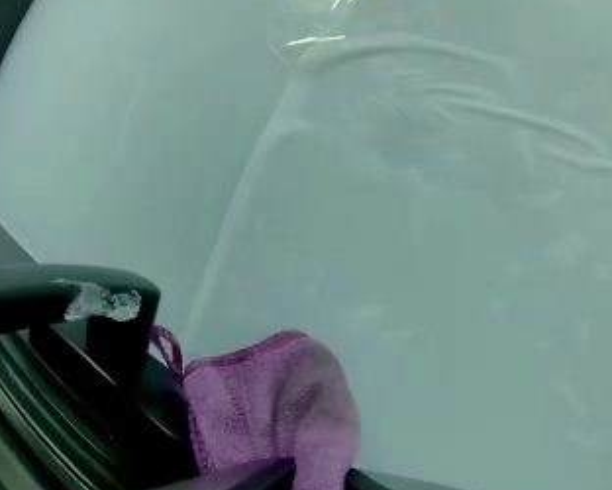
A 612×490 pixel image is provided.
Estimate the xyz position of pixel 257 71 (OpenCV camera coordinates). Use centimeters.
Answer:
(-2.5, -8.8, 14.7)

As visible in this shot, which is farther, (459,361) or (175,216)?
(175,216)

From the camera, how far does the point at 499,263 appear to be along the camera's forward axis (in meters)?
0.111

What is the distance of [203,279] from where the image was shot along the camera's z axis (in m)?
0.150

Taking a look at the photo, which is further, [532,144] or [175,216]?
[175,216]

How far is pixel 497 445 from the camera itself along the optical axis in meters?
0.104

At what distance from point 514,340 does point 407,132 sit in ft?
0.336

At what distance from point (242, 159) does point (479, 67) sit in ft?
0.384

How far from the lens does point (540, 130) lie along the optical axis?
10.9 cm

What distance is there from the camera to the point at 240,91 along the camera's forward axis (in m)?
0.149

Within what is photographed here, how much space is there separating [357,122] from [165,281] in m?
0.126

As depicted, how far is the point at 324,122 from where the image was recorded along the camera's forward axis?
0.136 meters

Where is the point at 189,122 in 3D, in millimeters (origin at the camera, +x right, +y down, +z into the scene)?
(-62, -67, 157)

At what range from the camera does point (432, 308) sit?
4.66 inches

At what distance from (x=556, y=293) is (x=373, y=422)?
10.4cm

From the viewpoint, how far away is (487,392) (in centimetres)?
10.8

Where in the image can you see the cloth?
(273, 400)
